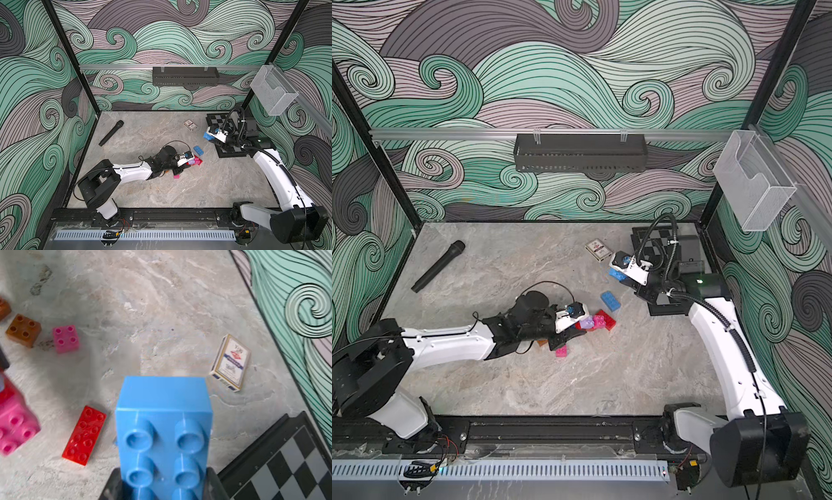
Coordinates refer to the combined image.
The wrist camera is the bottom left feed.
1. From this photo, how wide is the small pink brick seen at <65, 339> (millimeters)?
About 34 millimeters.
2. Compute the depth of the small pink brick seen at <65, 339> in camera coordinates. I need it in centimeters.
About 32.5 centimeters.
